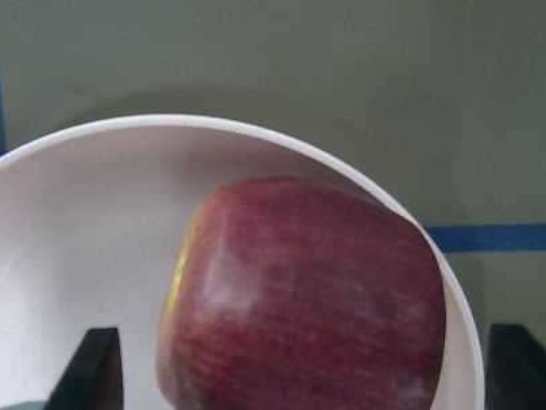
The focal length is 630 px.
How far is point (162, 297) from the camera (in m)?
0.216
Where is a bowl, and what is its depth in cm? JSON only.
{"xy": [55, 244], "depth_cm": 20.8}
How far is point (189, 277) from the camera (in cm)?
15.5
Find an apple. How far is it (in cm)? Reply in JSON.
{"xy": [302, 336], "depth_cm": 14.0}
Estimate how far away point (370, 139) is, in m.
0.206
